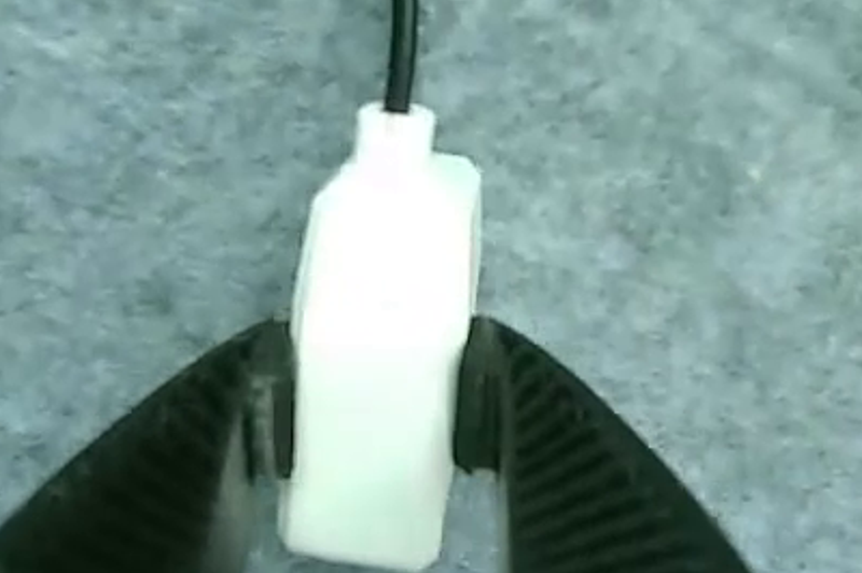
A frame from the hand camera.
Q: Before I do anything, I need to know how wide the white block is. Answer in a sentence.
A: I'd say 22 mm.
Q: Can you estimate how long the white block is? Answer in a sentence.
A: I'd guess 56 mm.
